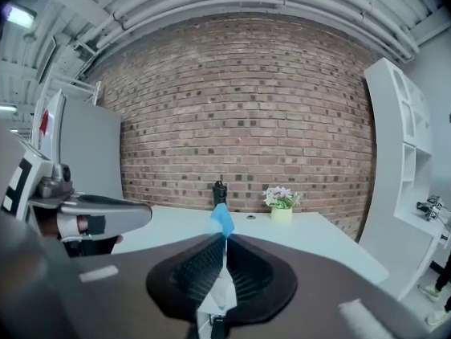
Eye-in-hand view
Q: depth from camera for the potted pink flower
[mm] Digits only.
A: 610
